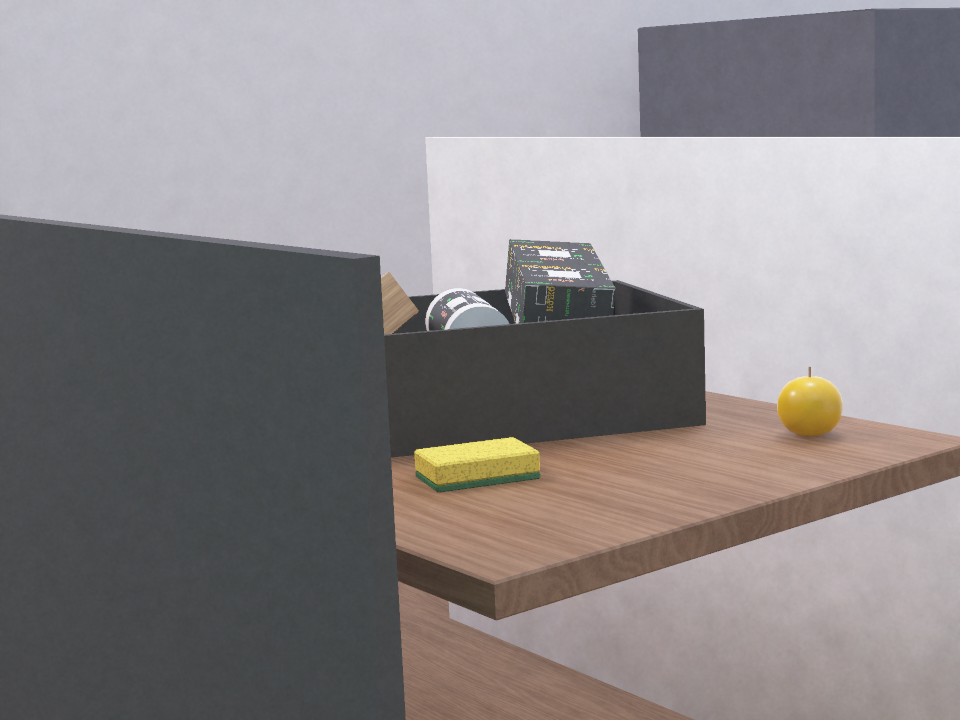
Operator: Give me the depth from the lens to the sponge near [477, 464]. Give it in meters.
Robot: 1.36 m
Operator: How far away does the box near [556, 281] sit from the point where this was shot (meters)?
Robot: 1.56 m
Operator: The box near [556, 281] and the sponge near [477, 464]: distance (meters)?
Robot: 0.28 m
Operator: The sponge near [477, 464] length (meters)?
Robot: 0.11 m
